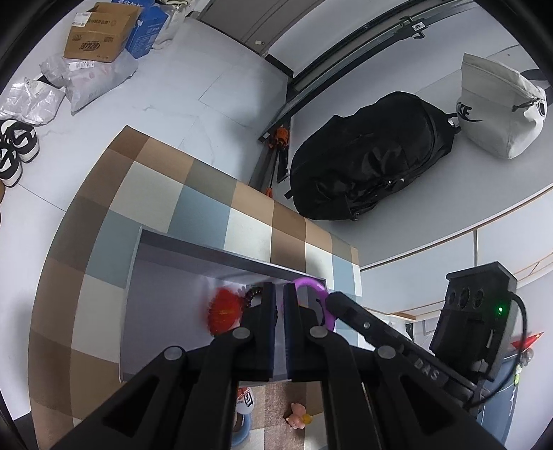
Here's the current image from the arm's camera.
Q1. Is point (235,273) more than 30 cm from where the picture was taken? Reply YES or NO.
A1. NO

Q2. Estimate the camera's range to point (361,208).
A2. 49.9 cm

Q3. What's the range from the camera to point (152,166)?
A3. 20.1 cm

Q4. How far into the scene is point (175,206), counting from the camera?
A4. 20.6 cm

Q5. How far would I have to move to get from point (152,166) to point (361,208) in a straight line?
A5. 45.0 cm

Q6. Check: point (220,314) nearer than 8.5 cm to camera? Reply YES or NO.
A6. NO

